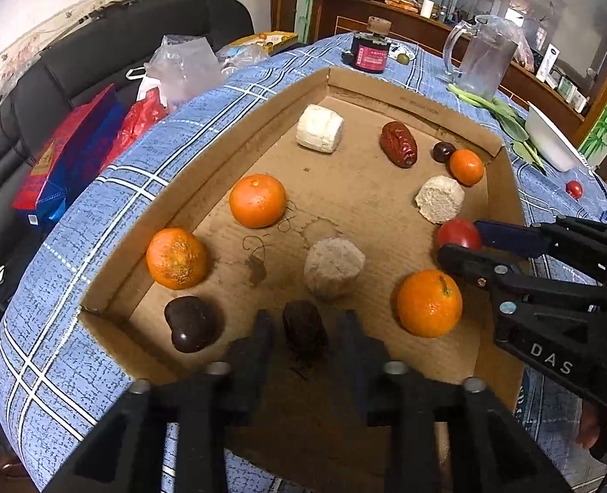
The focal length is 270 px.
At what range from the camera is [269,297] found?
0.444ft

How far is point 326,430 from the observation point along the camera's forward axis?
10.2 centimetres

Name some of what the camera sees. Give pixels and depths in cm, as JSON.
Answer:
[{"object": "orange", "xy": [429, 303], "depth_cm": 11.1}, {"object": "dark date", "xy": [304, 331], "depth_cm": 10.8}]

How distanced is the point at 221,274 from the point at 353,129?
174mm

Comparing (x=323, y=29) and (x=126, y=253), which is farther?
(x=323, y=29)

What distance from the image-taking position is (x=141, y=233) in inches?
4.58

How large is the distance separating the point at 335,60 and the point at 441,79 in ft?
0.688

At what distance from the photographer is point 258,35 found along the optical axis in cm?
91.3

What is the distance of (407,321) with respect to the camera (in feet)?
0.389

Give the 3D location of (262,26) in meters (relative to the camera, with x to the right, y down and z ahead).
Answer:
(-0.224, -1.188, 1.050)

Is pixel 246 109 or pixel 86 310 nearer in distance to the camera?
pixel 86 310

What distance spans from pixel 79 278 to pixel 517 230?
0.882ft

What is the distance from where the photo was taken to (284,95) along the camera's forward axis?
0.192 m

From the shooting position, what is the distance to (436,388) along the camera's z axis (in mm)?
63

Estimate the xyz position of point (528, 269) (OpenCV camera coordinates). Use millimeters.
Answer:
(138, 14, 119)

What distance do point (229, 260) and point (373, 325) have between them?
0.087 meters

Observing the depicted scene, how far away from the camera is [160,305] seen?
0.419 ft

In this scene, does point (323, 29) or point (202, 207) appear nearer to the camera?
point (202, 207)
